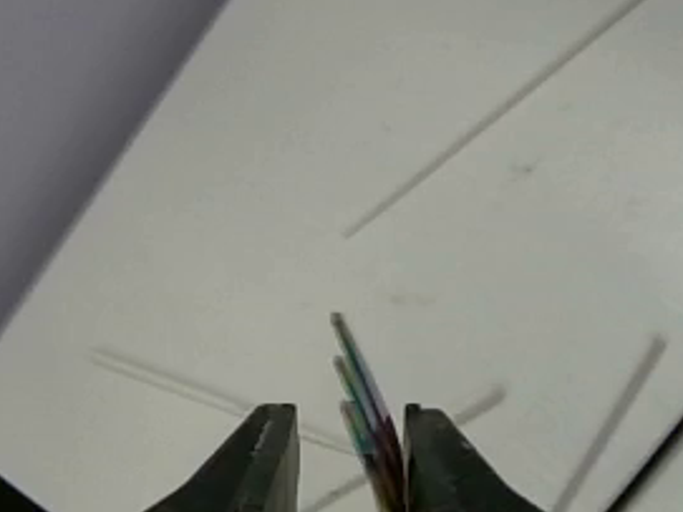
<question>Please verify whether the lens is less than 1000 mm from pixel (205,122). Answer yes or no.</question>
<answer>Yes</answer>
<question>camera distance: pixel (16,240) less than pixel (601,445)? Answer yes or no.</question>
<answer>No</answer>
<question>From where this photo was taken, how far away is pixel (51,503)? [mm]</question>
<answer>611 mm</answer>
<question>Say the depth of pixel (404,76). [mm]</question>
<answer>556 mm</answer>
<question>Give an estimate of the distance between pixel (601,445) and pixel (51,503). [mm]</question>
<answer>358 mm</answer>
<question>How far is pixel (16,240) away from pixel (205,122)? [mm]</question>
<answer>171 mm</answer>
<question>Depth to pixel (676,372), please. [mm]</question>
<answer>403 mm</answer>
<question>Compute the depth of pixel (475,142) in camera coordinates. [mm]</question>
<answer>509 mm</answer>
